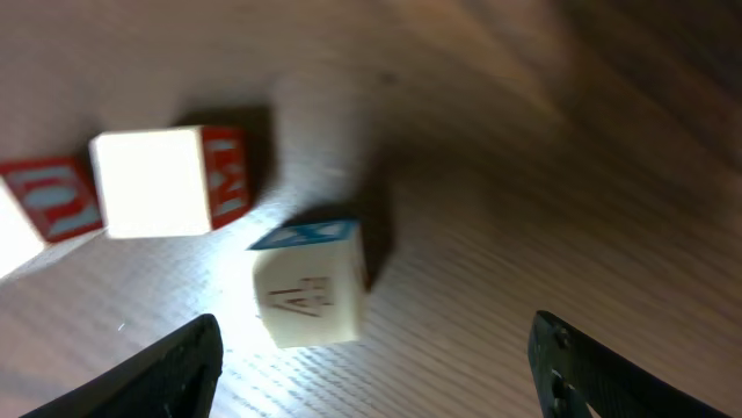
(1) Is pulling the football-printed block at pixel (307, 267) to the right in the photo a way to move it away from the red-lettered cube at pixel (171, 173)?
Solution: Yes.
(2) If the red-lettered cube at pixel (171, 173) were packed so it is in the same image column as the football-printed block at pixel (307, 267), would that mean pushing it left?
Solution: No.
